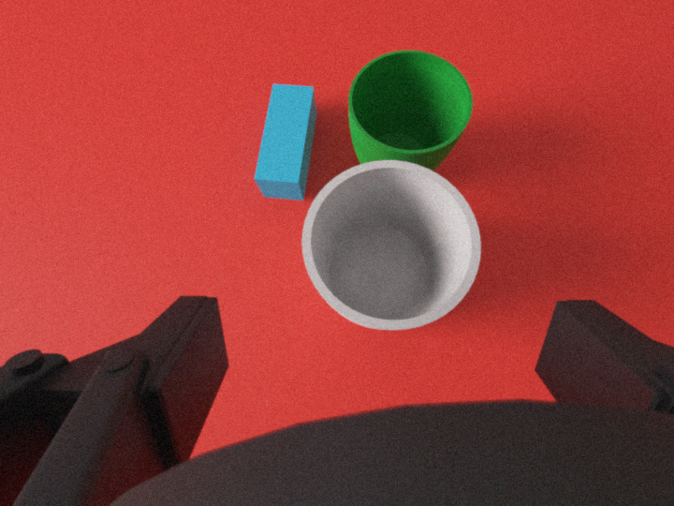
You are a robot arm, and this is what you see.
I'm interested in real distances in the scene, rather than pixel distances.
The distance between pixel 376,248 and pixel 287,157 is 6.8 centimeters.
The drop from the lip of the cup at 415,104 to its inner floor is 4.9 centimeters.
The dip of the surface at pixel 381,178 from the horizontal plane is 87°.
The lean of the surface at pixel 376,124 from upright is 17°.
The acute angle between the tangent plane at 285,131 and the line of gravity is 90°.
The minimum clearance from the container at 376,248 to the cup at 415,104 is 0.9 centimeters.
